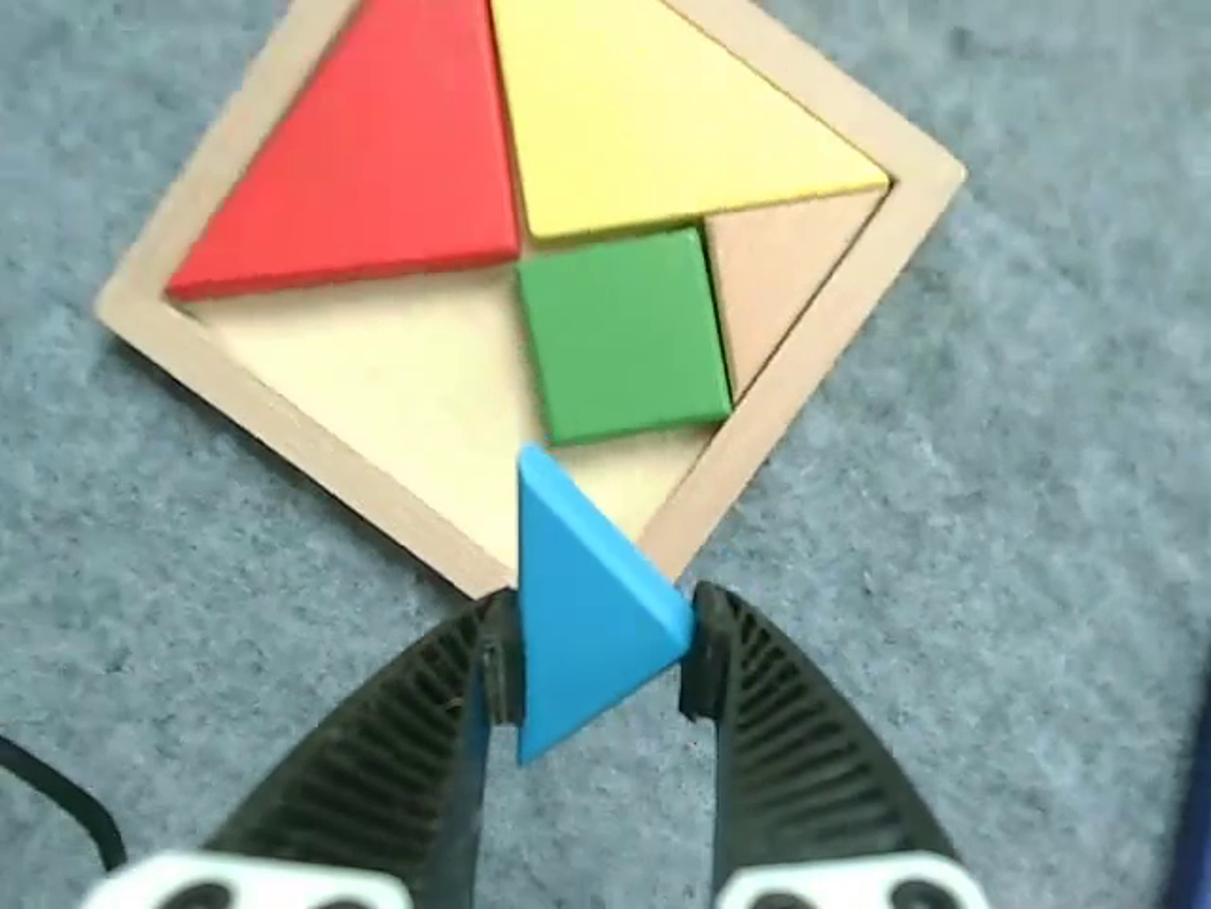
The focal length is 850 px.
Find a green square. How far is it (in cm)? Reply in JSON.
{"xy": [623, 336], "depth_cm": 16.0}
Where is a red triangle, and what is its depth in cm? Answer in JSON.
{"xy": [368, 161], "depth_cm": 16.0}
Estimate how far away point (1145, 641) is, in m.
0.17
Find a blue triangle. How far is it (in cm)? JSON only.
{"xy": [579, 608], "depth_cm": 11.2}
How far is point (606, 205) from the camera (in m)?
0.16
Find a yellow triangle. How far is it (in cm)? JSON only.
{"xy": [655, 105], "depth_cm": 15.8}
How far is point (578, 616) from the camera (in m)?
0.11
